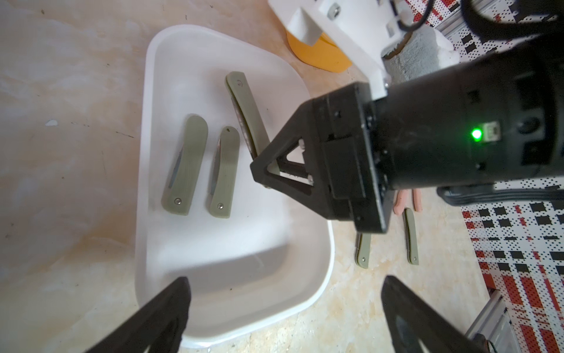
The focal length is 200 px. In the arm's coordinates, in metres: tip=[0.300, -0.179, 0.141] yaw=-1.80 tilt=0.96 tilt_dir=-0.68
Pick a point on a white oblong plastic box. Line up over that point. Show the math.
White oblong plastic box: pixel (232, 244)
Going straight down, the gripper lands at: (216, 269)
Gap right in the picture ≈ 0.014 m
Gap up in the picture ≈ 0.023 m
Picture right, in the arm's axes = (cos(yaw), sin(yaw)) = (cos(-1.80), sin(-1.80)) = (-0.227, -0.974)
Picture up, in the arm's axes = (-sin(yaw), cos(yaw)) = (0.974, -0.227)
Move = gap right * picture right + gap up * picture up = 0.014 * (-0.227, -0.974) + 0.023 * (0.974, -0.227) = (0.019, -0.019) m
Target = tip + move = (0.300, -0.179) + (0.019, -0.019) = (0.319, -0.198) m
Length of the move = sqrt(0.019^2 + (-0.019)^2) = 0.027 m
Lined up before the move (within 0.02 m)? 0.027 >= 0.02, so no
